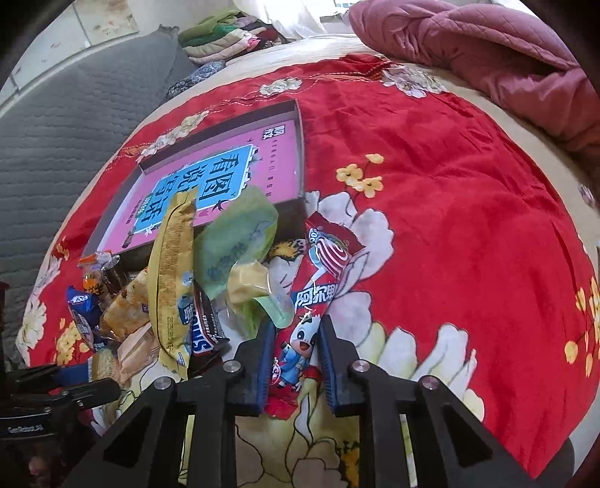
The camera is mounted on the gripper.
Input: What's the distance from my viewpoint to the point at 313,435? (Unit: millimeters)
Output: 90
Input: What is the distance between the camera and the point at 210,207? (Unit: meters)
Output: 0.213
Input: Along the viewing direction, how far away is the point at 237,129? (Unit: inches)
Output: 11.6
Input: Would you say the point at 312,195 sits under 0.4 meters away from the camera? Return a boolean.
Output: True
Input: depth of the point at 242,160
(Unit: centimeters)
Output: 24.9
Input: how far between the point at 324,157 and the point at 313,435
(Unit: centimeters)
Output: 22.4
